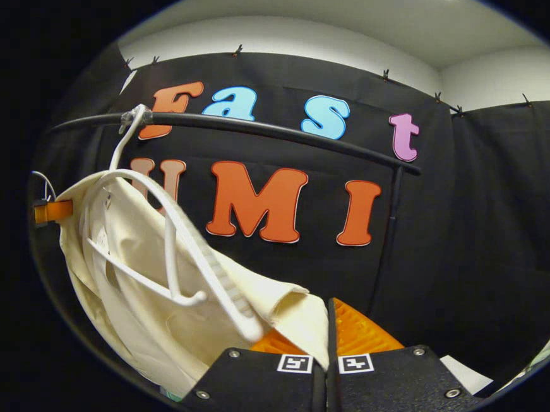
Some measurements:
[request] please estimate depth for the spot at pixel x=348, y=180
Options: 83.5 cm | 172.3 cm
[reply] 83.5 cm
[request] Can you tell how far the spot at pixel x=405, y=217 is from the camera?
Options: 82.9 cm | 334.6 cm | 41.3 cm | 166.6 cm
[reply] 82.9 cm
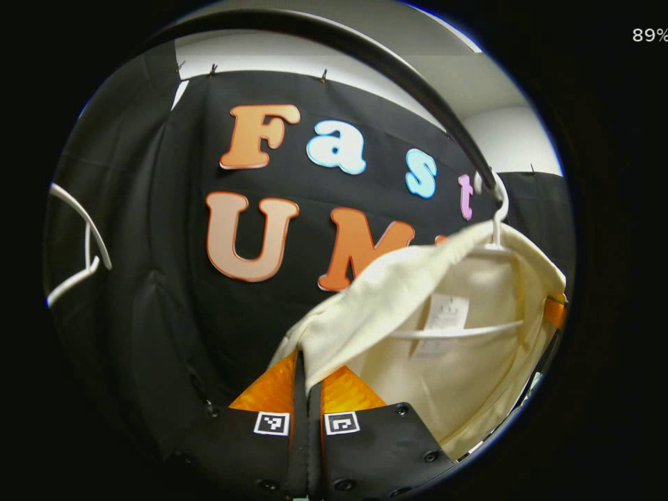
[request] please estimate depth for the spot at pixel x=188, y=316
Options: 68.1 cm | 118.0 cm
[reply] 68.1 cm
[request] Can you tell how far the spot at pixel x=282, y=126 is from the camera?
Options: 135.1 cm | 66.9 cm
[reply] 66.9 cm
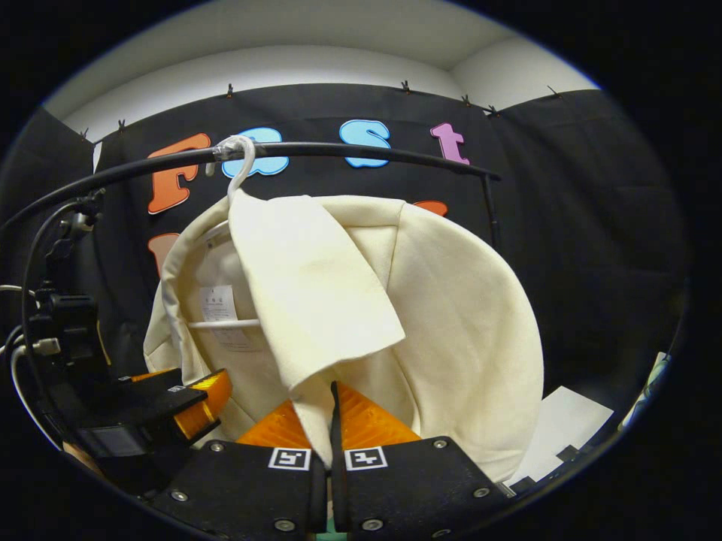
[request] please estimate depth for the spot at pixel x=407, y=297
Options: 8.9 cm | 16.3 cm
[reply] 16.3 cm
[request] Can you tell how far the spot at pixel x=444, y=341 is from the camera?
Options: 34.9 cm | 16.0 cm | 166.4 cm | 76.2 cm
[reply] 16.0 cm
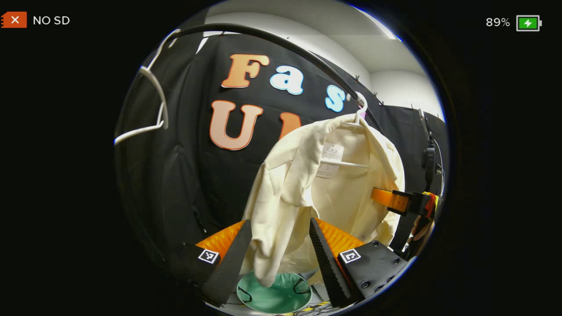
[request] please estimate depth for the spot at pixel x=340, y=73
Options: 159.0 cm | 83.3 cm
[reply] 83.3 cm
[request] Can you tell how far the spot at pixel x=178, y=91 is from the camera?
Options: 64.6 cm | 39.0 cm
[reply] 64.6 cm
